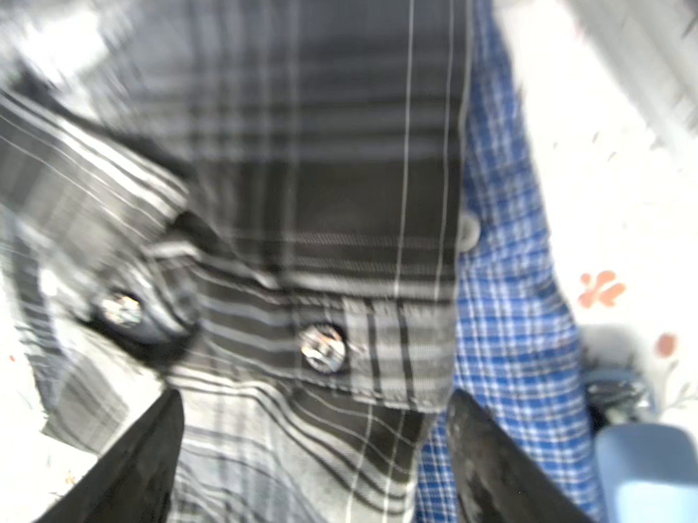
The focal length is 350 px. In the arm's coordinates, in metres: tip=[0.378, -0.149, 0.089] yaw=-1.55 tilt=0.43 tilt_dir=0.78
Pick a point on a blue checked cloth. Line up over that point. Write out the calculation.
Blue checked cloth: at (518, 336)
Going straight down, the gripper lands at: (348, 358)
Offset right in the picture ≈ 0.061 m
Offset up in the picture ≈ -0.003 m
Picture right, in the arm's axes = (cos(yaw), sin(yaw)) = (cos(-1.55), sin(-1.55)) = (0.021, -1.000)
Picture up, in the arm's axes = (-sin(yaw), cos(yaw)) = (1.000, 0.021)
Move = offset right * picture right + offset up * picture up = 0.061 * (0.021, -1.000) + (-0.003) * (1.000, 0.021) = (-0.002, -0.061) m
Goal = tip + move = (0.378, -0.149) + (-0.002, -0.061) = (0.376, -0.210) m
Distance to move = sqrt((-0.002)^2 + (-0.061)^2) = 0.061 m
Lined up before the move (within 0.02 m)? 0.061 >= 0.02, so no
